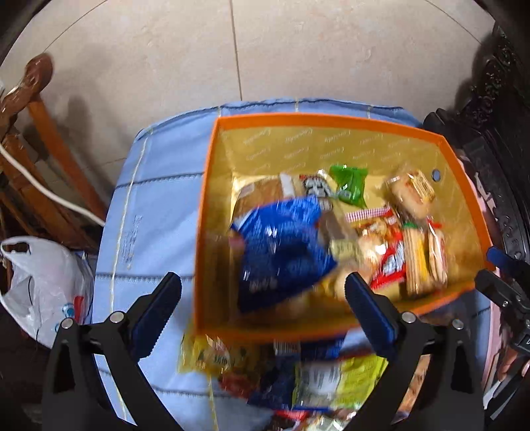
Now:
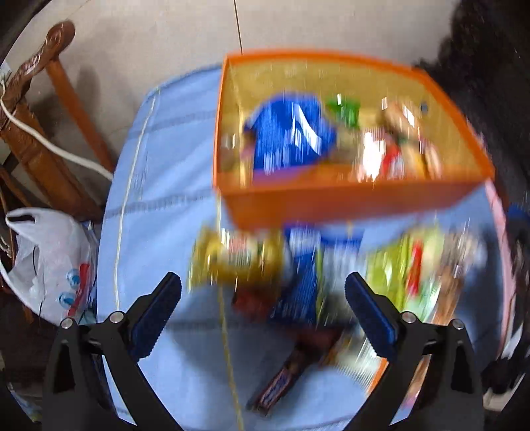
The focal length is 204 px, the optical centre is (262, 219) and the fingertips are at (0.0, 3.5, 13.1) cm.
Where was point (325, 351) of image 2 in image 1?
[298, 421]
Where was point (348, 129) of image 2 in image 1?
[351, 205]
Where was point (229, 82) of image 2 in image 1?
[219, 148]
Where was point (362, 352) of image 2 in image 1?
[331, 427]
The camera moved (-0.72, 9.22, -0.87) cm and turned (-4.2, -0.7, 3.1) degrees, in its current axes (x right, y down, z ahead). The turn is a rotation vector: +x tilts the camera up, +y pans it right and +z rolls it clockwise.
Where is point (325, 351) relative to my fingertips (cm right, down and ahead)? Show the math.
Match in image 1: (298, 421)
Lens distortion: too large to triangulate
Depth ≈ 17.9 cm
Right of the camera ≈ 6.8 cm
Down from the camera ≈ 14.3 cm
From the fingertips = (right, down, depth) - fingertips = (6.8, 14.3, 17.9) - (0.0, 3.5, 13.1) = (6.8, 10.8, 4.8) cm
Would closing now pinch that exact spot? no
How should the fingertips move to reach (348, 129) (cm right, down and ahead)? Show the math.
Match in image 1: (351, 205)
Lens distortion: too large to triangulate
Depth ≈ 26.9 cm
Right of the camera ≈ 13.0 cm
Down from the camera ≈ -13.6 cm
From the fingertips = (right, down, depth) - fingertips = (13.0, -13.6, 26.9) - (0.0, 3.5, 13.1) = (13.0, -17.1, 13.8) cm
Would closing now pinch that exact spot? no
